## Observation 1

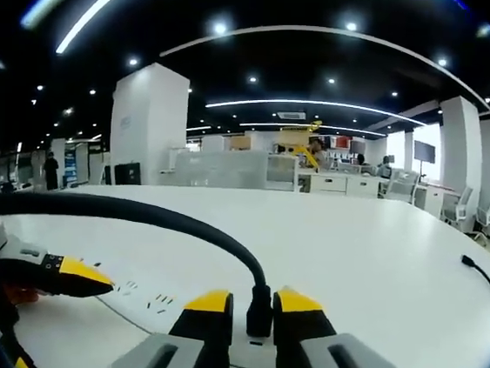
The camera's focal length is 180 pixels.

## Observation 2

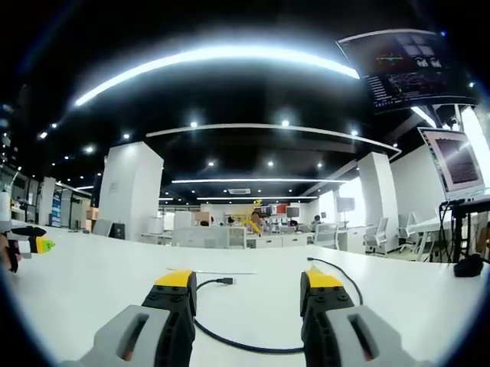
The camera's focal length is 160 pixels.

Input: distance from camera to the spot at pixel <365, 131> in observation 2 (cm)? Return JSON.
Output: {"estimate_cm": 263.4}
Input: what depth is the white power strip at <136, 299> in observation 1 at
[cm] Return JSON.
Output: {"estimate_cm": 12.1}
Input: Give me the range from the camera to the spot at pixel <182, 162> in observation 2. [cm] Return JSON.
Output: {"estimate_cm": 430.0}
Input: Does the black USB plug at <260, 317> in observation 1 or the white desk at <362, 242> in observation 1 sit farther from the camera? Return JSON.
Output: {"estimate": "white desk"}
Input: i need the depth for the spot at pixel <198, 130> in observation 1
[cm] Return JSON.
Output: {"estimate_cm": 521.1}
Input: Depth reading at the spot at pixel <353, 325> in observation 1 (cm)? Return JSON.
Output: {"estimate_cm": 9.3}
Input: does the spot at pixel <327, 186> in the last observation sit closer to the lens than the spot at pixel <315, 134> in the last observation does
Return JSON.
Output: {"estimate": false}
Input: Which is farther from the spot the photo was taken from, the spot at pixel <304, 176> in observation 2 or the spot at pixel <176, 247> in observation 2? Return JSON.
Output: {"estimate": "spot at pixel <304, 176> in observation 2"}
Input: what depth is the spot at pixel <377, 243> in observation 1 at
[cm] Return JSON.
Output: {"estimate_cm": 22.7}
